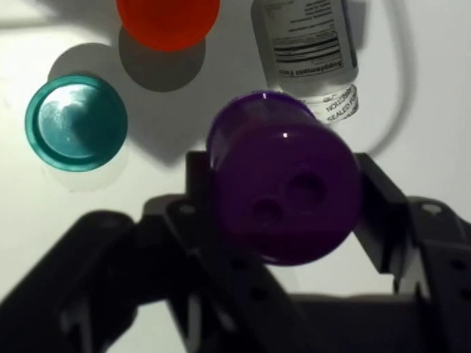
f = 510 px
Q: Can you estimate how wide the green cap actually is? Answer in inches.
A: It measures about 2.0 in.
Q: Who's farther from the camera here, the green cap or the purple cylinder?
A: The green cap is further.
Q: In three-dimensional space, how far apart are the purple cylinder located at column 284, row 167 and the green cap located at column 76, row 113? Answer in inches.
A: Straight line: 5.4 in.
